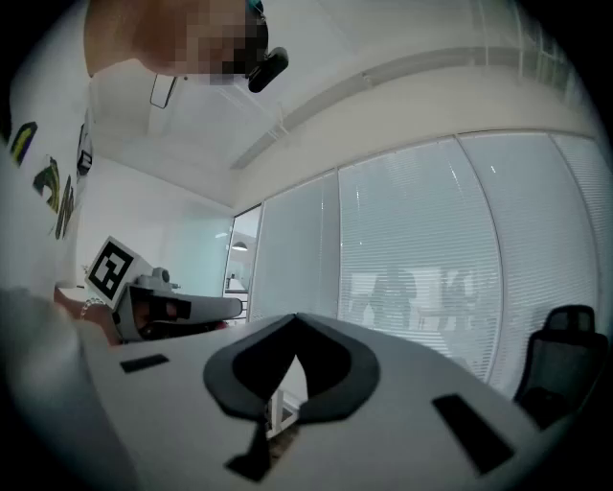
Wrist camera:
Q1. From where this photo was taken, how far away is the point at 373,160, in cm? Use a full sentence.
A1. The distance between the lens and the point at 373,160 is 113.8 cm.

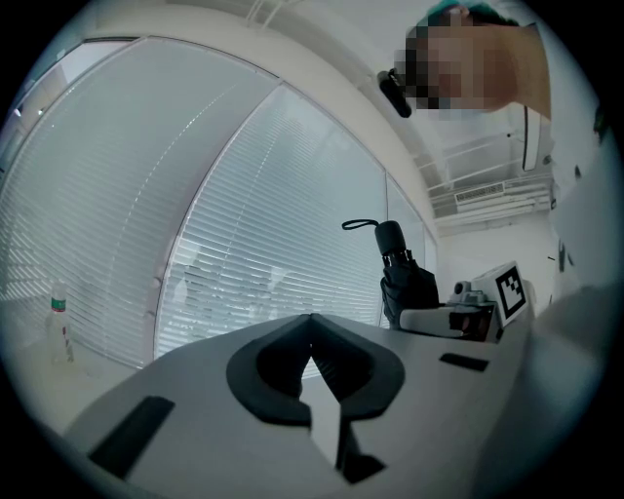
Q2. From where this photo was taken, how far away is the point at 427,219, in cm? Use a full sentence.
A2. The distance between the lens and the point at 427,219 is 217.6 cm.

